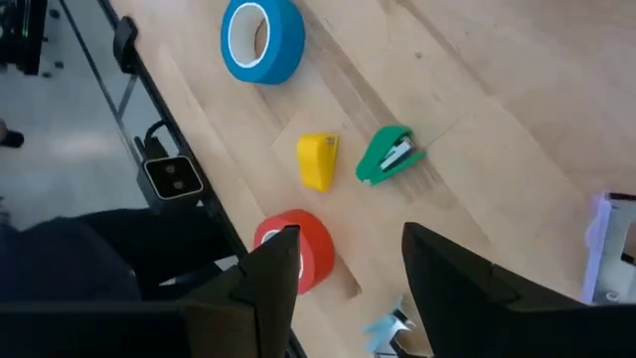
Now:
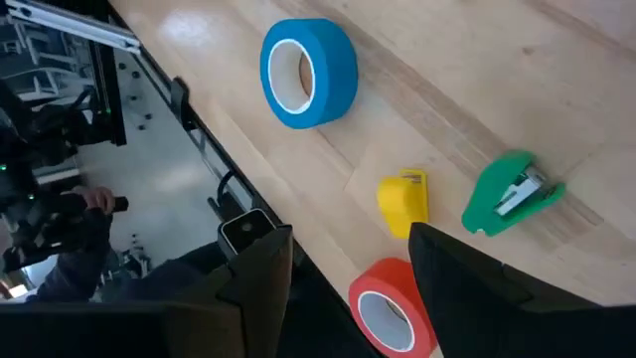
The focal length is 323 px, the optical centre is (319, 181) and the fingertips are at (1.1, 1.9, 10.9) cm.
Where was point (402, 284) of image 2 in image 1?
[305, 229]
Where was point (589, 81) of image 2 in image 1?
[449, 83]
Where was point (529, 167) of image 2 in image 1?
[406, 136]
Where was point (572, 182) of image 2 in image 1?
[431, 152]
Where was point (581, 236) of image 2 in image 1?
[429, 191]
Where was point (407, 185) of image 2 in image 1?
[322, 144]
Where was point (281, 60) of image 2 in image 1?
[243, 19]
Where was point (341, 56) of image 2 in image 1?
[294, 28]
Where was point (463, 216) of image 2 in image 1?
[357, 168]
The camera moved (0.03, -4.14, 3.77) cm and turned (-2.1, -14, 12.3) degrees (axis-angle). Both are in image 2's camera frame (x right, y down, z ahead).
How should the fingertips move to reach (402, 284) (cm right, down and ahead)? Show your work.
In image 1: (305, 229)
Lens distortion: small
Corrected for the turn = (305, 229) rotated by (2.1, 14, -12.3) degrees = (394, 211)
Disparity in y = 211 - 284 = -73 px
Pixels from centre = 211 - 181 = 30 px
Depth = (focal length * move down - pixels from centre * move ahead) / disparity = (323 * (-4.14) - 30 * 3.77) / (-73) = (-1337.22 - 113.1) / (-73) = -1450.32 / (-73) = 19.9 cm
Right of the camera = (x - centre x) * depth / focal length = (402 - 319) * 19.9 / 323 = 5.1 cm
Down from the camera = (y - centre y) * depth / focal length = (284 - 181) * 19.9 / 323 = 6.3 cm
From the fingertips = (right, down, depth) - fingertips = (5.1, 6.3, 19.9) - (1.1, 1.9, 10.9) = (4.0, 4.4, 9.0) cm
Would closing now pinch that exact spot? no
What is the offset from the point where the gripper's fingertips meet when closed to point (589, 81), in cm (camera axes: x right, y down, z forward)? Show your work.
In image 1: (449, 83)
Lens distortion: small
Corrected for the turn = (449, 83) rotated by (2.1, 14, -12.3) degrees = (524, 17)
Disparity in x = 524 - 589 = -65 px
Pixels from centre = 524 - 319 = 205 px
Depth = (focal length * move right - pixels from centre * move ahead) / disparity = (323 * 0.03 - 205 * 3.77) / (-65) = (9.69 - 772.85) / (-65) = -763.16 / (-65) = 11.7 cm
Right of the camera = (x - centre x) * depth / focal length = (589 - 319) * 11.7 / 323 = 9.8 cm
Down from the camera = (y - centre y) * depth / focal length = (81 - 181) * 11.7 / 323 = -3.6 cm
From the fingertips = (right, down, depth) - fingertips = (9.8, -3.6, 11.7) - (1.1, 1.9, 10.9) = (8.7, -5.5, 0.8) cm
Would closing now pinch that exact spot? no
